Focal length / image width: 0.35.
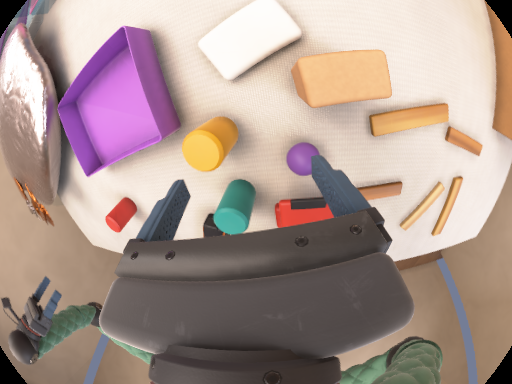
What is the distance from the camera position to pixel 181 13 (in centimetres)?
17.6

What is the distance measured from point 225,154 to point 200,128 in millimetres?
49

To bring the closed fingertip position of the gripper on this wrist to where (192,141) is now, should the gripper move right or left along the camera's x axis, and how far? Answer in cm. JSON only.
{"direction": "left", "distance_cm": 7.4}

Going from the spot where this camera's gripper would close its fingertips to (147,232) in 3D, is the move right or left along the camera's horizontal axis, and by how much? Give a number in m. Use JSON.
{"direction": "left", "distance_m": 0.059}

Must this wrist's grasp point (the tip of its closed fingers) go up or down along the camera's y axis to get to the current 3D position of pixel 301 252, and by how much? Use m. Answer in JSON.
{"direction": "down", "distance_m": 0.033}

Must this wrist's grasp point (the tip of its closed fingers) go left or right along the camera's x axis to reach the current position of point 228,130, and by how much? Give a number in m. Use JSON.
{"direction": "left", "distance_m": 0.033}

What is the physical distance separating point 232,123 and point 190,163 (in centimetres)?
9.9

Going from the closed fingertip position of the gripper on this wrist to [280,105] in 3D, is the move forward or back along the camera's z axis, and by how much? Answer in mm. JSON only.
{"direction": "forward", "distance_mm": 111}

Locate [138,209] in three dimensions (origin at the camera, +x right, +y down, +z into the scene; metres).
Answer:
(-0.356, 0.053, 0.464)

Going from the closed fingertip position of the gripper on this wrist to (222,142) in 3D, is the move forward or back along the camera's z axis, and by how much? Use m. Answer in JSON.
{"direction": "forward", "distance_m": 0.072}

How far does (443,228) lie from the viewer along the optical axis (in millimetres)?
348

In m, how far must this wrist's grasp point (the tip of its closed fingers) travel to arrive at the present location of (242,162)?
0.186

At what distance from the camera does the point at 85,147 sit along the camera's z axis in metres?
0.321

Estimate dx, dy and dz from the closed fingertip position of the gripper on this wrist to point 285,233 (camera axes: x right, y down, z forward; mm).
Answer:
(18, 28, -89)

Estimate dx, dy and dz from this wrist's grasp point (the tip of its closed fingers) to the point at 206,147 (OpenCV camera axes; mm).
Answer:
(-56, -44, 68)

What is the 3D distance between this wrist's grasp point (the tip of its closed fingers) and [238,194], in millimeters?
162

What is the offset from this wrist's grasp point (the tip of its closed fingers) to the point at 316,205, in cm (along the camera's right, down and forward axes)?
(10.6, 3.5, 13.0)

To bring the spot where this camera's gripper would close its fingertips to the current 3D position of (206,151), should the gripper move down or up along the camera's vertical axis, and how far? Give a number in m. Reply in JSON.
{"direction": "up", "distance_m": 0.039}

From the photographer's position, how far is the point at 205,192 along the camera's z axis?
38.6 centimetres

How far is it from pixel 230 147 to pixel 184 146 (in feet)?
0.224
